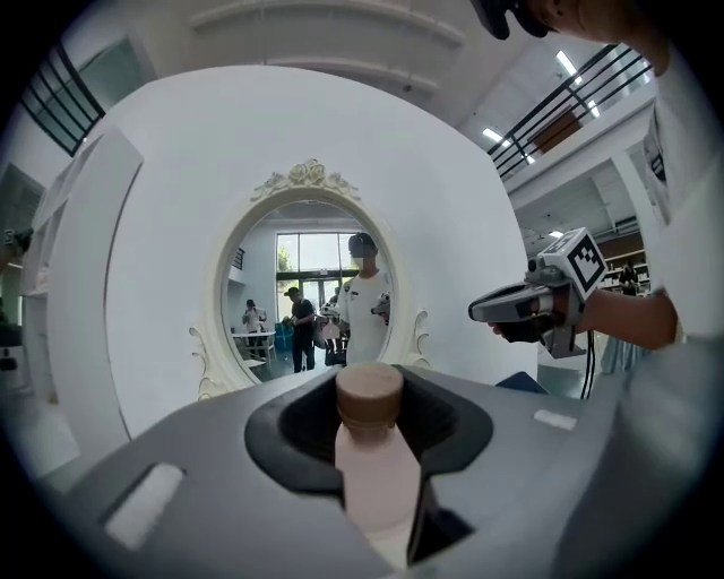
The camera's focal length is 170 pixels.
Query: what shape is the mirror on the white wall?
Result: round or oval, with ornate trim
Query: From the camera, how far is the brown cap @ (370, 392)?
Result: ~7.7 centimeters
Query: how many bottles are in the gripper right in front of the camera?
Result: just one
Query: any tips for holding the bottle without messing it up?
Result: Grip it gently but firmly around the body and keep it upright so it doesn't get crushed or slip.
Query: Tell me which of pixel (395, 277) and pixel (450, 181) sits nearer to the lens.
Result: pixel (395, 277)
